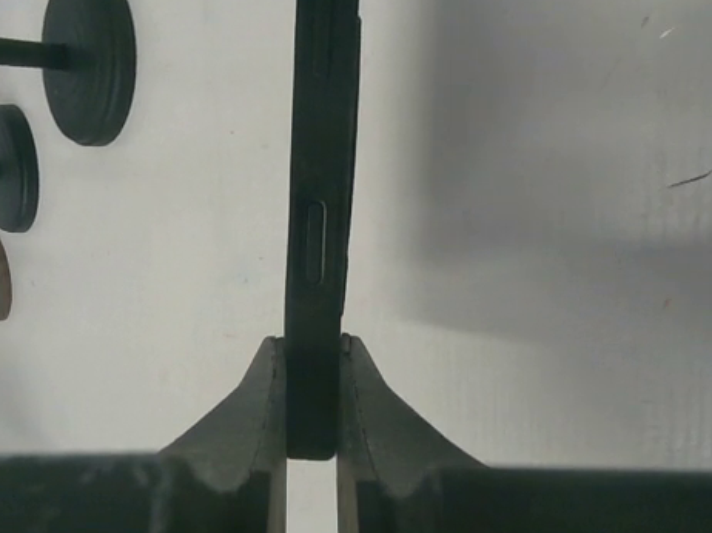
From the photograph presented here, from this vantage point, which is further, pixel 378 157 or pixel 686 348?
pixel 378 157

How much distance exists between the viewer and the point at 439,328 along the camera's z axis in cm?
23.4

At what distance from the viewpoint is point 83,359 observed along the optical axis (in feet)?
1.546

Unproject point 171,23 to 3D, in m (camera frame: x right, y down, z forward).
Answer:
(-0.104, -0.136, 0.333)

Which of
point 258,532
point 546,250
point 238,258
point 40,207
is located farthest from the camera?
point 40,207

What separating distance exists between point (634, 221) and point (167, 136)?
264 mm

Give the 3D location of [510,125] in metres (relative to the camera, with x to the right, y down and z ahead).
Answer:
(0.052, -0.047, 0.205)

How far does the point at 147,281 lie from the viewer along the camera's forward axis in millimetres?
385

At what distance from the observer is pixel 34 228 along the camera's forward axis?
512 millimetres

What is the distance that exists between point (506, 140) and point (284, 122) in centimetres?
11.4

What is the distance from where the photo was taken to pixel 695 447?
178mm

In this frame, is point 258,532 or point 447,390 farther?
point 447,390

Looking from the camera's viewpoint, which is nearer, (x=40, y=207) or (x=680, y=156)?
(x=680, y=156)

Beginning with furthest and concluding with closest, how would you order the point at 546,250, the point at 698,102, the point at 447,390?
the point at 447,390, the point at 546,250, the point at 698,102

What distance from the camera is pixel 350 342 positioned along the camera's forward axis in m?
0.135

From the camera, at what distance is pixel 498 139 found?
0.685 ft

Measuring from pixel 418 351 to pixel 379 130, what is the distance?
90 millimetres

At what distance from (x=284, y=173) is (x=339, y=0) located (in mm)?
173

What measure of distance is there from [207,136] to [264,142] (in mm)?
49

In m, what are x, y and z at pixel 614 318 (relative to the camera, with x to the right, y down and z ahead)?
(0.080, 0.016, 0.190)

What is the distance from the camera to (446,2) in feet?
0.712

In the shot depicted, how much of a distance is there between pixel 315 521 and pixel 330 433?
0.645 feet

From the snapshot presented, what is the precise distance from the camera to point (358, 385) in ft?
0.351
